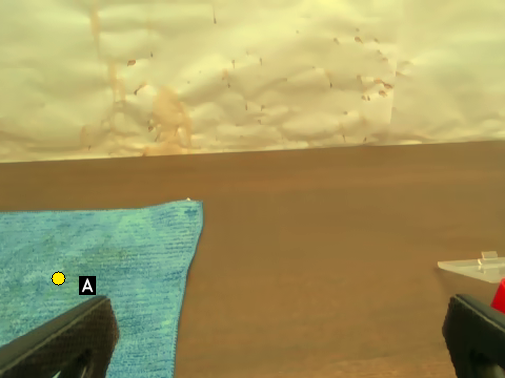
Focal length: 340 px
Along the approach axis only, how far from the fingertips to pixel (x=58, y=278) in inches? around 7.1 in
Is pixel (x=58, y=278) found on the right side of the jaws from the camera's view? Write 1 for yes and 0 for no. 0
